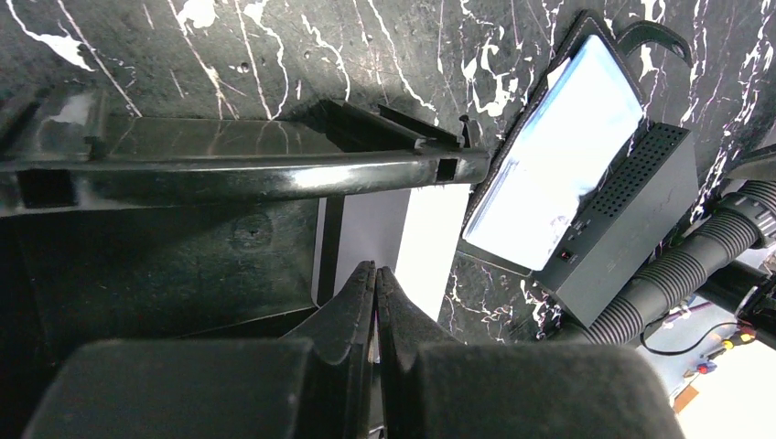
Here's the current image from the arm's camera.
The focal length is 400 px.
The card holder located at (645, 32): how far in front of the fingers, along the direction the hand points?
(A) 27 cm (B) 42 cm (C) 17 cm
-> (C) 17 cm
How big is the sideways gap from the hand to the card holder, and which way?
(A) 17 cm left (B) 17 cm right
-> (B) 17 cm right
